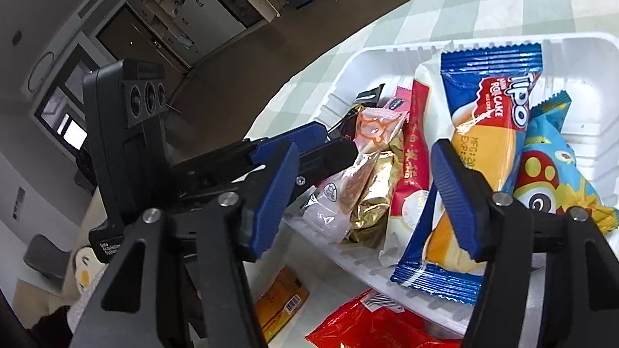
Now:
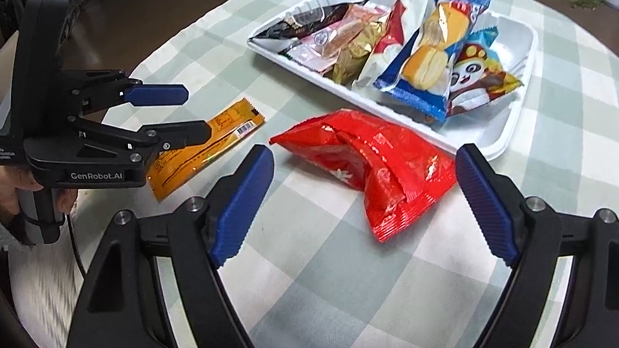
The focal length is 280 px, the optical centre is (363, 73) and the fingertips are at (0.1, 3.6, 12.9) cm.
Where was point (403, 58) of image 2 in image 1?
[425, 233]
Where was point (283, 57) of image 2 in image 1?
[301, 223]
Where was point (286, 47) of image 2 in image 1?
[306, 200]
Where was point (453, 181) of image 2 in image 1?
out of view
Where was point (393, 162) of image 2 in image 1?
out of view
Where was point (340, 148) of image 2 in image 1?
out of view
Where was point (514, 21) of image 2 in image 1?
[585, 37]
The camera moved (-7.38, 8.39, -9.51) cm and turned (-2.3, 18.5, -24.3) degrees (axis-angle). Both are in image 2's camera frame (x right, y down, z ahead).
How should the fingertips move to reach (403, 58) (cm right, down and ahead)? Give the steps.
Same point in image 1: (425, 233)
Lens distortion: too large to triangulate
Depth by eye ≈ 21.9 cm
Right of the camera = (x - centre x) × depth / focal length = (403 - 363) × 21.9 / 280 = 3.1 cm
Down from the camera = (y - centre y) × depth / focal length = (58 - 73) × 21.9 / 280 = -1.2 cm
From the fingertips = (right, down, depth) - fingertips = (3.1, -1.2, 21.9) - (0.1, 3.6, 12.9) = (3.0, -4.8, 9.0) cm
Would closing now pinch that exact spot? no
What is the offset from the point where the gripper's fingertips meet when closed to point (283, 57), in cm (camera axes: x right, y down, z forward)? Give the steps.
Same point in image 1: (301, 223)
Lens distortion: too large to triangulate
Depth by eye ≈ 26.1 cm
Right of the camera ≈ -7.7 cm
Down from the camera ≈ -1.5 cm
From the fingertips = (right, down, depth) - fingertips = (-7.7, -1.5, 26.1) - (0.1, 3.6, 12.9) = (-7.8, -5.1, 13.2) cm
Would closing now pinch that exact spot? no
